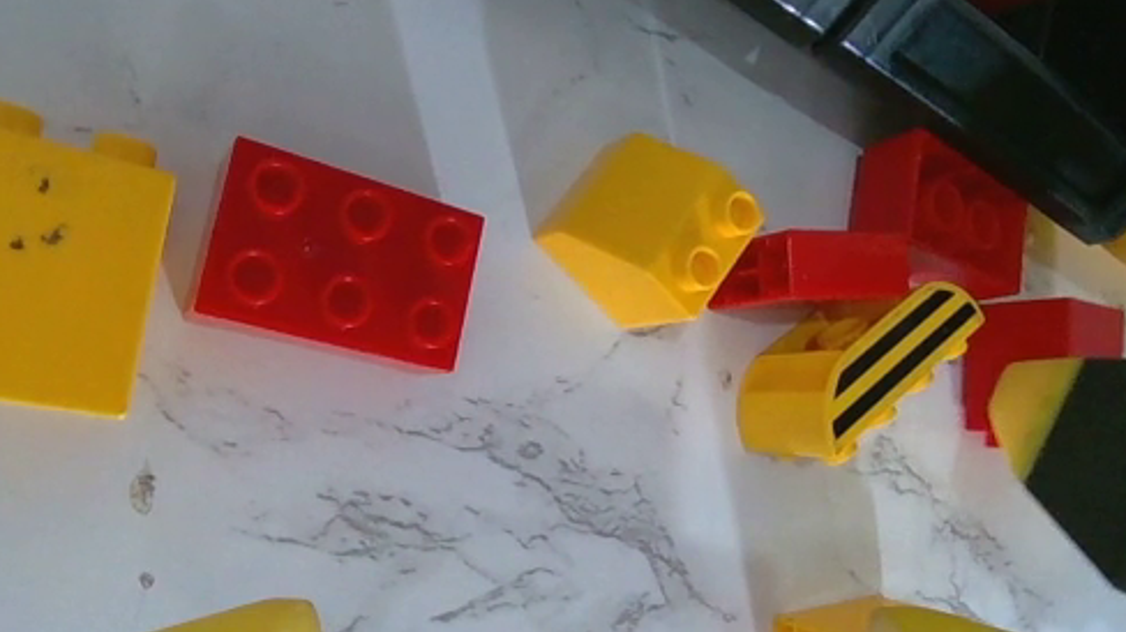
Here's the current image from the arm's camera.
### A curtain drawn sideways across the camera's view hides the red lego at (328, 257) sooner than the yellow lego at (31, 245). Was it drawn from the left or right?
Right

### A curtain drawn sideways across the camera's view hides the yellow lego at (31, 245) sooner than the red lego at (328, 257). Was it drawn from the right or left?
Left

